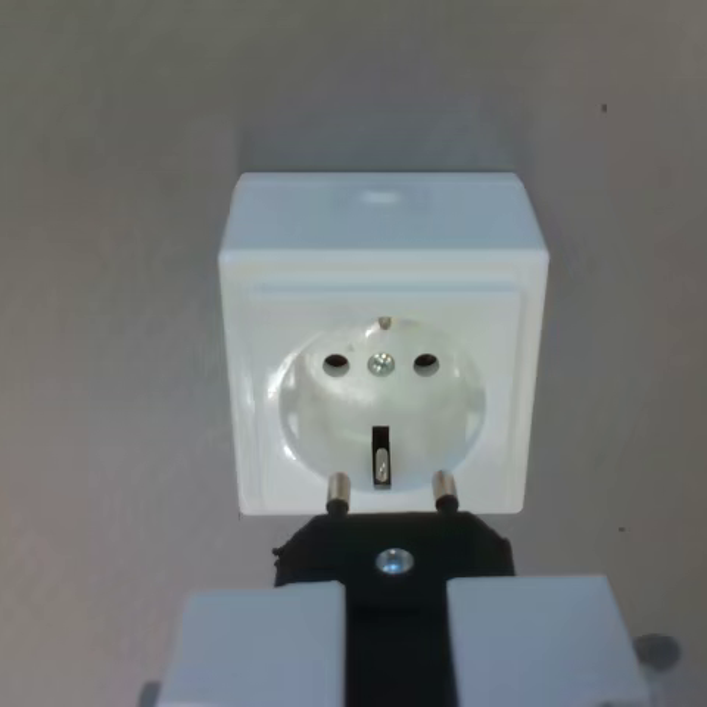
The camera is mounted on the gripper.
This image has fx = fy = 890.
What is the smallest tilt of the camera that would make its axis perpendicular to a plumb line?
Approx. 61 deg.
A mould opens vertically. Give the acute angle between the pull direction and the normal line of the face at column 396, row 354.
Approx. 11 deg.
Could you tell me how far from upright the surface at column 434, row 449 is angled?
Approx. 24 deg.
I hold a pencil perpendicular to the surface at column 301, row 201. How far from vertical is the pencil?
Approx. 90 deg.
